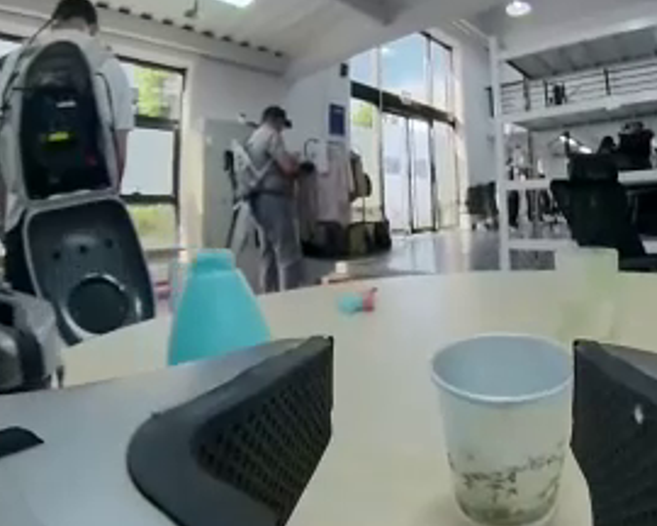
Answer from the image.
- Give an estimate of the distance between the cup at (502,429) and the spot at pixel (592,283). [metres] Tell me briefly.
- Estimated: 0.29 m.
- Give an estimate of the distance between the spot at pixel (424,171) and the spot at pixel (159,79). [metres] Tell me briefly.
- Estimated: 3.97 m.
- Give an estimate of the distance between the spot at pixel (351,161) and the spot at pixel (215,91). [metres] Tell me briefly.
- Estimated: 2.07 m.
- Give an estimate of the distance between the spot at pixel (137,149) and the spot at pixel (156,164). [metres] Tell me briefly.
- Estimated: 0.27 m.
- Depth check: which is nearer the camera, the spot at pixel (156,164) or the cup at (502,429)? Tell me briefly.
- The closer one is the cup at (502,429).
- What's the distance from my viewpoint to the spot at pixel (351,161) (metres)? Tell me briefly.
- Approximately 5.19 m.
